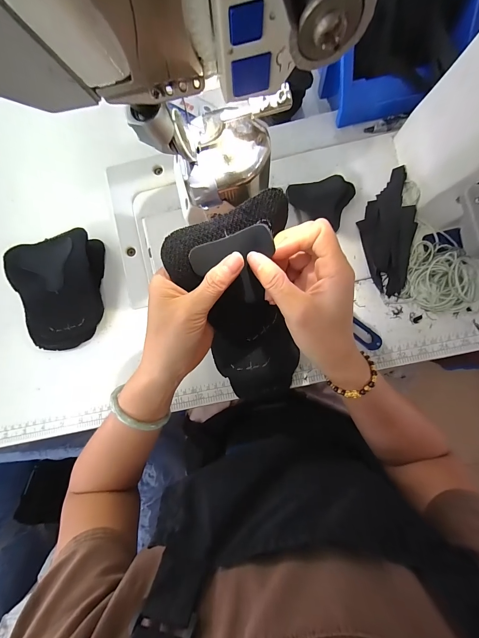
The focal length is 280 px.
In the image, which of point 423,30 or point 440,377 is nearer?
point 423,30

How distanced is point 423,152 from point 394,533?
0.382 meters

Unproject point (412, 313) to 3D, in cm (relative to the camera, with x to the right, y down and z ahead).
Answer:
(21.9, -0.6, 35.2)

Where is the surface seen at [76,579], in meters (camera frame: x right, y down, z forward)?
(-0.123, 0.196, 0.200)

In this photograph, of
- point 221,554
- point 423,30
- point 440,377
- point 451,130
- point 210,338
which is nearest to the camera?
point 221,554

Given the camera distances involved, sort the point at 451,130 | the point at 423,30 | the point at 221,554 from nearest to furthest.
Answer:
the point at 221,554 → the point at 451,130 → the point at 423,30

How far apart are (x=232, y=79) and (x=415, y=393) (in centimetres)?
137.6

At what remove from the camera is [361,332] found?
350 mm

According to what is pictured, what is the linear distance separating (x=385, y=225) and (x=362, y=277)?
0.067m

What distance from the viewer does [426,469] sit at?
28.4 cm

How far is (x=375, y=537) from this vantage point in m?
0.185

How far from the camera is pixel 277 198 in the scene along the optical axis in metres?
0.209

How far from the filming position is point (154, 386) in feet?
0.763

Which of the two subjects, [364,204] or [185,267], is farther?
[364,204]

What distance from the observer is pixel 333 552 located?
176 millimetres

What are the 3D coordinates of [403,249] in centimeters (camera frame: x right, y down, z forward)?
(20.5, -8.6, 35.1)

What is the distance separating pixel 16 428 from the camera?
35.4cm

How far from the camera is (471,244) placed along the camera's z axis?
279mm

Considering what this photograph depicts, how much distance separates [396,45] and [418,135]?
0.122 m

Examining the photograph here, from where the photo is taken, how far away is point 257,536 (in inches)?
7.62

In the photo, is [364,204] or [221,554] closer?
[221,554]

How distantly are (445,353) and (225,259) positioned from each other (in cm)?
30.8

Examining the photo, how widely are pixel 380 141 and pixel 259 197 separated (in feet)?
0.919
